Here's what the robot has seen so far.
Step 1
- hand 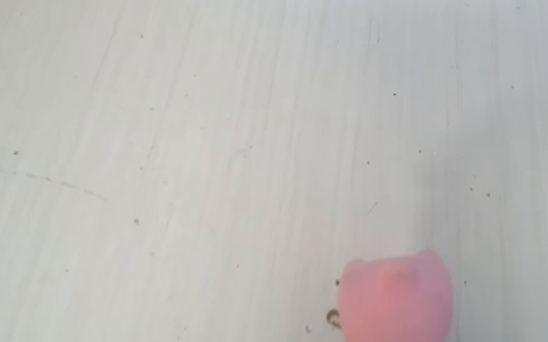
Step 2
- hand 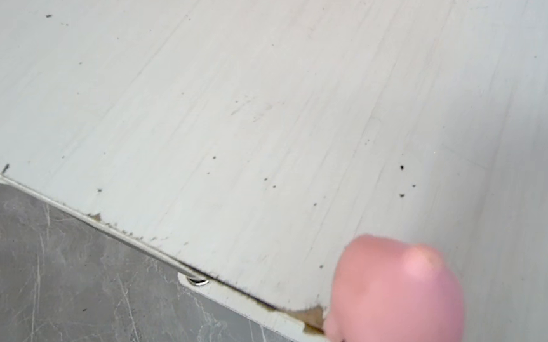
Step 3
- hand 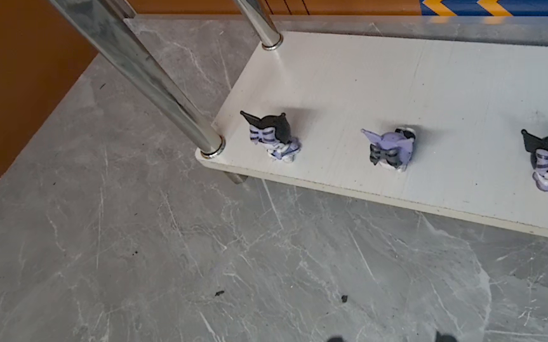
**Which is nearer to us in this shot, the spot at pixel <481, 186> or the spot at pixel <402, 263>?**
The spot at pixel <481, 186>

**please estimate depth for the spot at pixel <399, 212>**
460 mm

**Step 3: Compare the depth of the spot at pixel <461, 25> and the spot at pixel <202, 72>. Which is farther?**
The spot at pixel <202, 72>

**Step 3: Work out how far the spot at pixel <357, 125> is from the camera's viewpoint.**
458 mm

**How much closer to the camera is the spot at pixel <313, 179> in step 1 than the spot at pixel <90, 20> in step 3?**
260 mm

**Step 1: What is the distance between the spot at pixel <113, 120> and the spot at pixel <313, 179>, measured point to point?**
66 mm

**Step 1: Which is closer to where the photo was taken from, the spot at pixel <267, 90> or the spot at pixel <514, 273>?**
The spot at pixel <514, 273>

